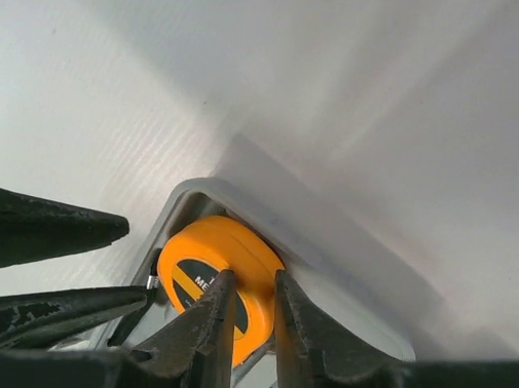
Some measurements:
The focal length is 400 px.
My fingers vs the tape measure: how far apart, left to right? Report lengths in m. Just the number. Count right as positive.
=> -0.015
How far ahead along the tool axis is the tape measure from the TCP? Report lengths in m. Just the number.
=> 0.016
